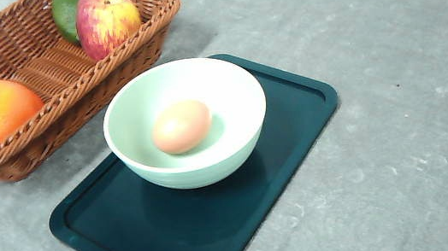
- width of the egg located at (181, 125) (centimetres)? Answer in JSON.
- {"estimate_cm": 5.8}
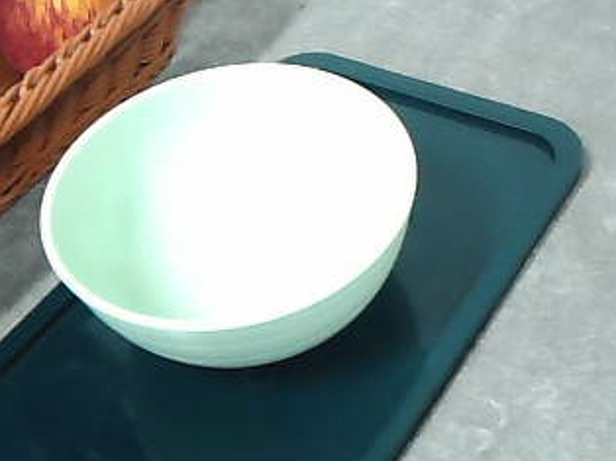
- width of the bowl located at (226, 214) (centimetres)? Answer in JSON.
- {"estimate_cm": 12.9}
